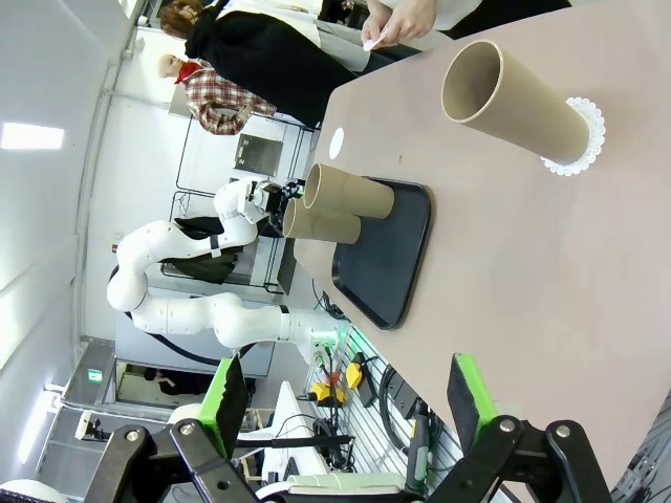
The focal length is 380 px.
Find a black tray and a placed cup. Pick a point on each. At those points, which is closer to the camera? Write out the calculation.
Black tray: pixel (375, 269), depth: about 74.6 cm
Placed cup: pixel (333, 189), depth: about 65.6 cm
Comparison: 65.6 < 74.6
Closer: placed cup
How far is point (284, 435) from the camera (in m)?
1.288
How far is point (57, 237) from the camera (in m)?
3.051
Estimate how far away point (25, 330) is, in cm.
242.2
